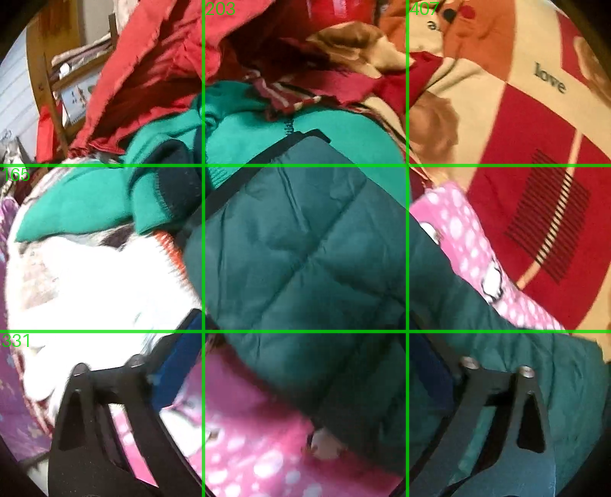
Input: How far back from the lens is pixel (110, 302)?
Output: 10.2 cm
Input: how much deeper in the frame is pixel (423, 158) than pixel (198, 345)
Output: 16.0 cm
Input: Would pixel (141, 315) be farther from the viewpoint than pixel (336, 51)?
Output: no
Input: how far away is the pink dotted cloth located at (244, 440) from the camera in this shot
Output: 10.3 cm
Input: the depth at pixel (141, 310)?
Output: 10.5 cm
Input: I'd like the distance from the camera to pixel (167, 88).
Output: 13.2 cm
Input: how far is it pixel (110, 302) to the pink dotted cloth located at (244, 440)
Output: 11.3 cm
